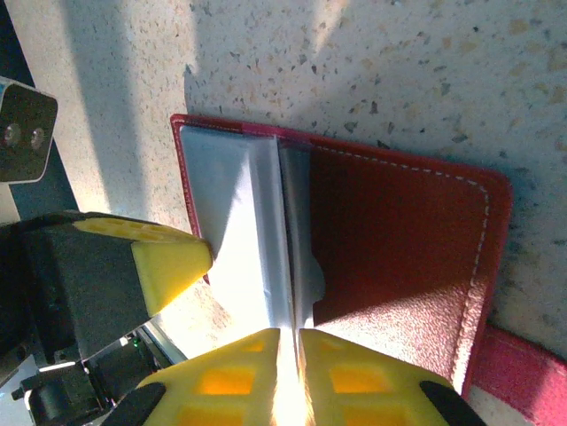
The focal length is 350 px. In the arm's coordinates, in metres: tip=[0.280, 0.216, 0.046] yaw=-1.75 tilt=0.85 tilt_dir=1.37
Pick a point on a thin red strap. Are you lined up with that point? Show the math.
Thin red strap: at (520, 373)
Spot straight below the gripper: (367, 292)
Gap right in the picture ≈ 0.044 m
Gap up in the picture ≈ -0.001 m
Picture right, in the arm's axes = (cos(yaw), sin(yaw)) = (cos(-1.75), sin(-1.75)) = (-0.178, -0.984)
Picture up, in the arm's axes = (-sin(yaw), cos(yaw)) = (0.984, -0.178)
Move = gap right * picture right + gap up * picture up = 0.044 * (-0.178, -0.984) + (-0.001) * (0.984, -0.178) = (-0.009, -0.043) m
New position = tip + move = (0.280, 0.216) + (-0.009, -0.043) = (0.271, 0.173) m
Distance to move = sqrt((-0.009)^2 + (-0.043)^2) = 0.044 m
Lined up (within 0.02 m)? 0.044 >= 0.02, so no
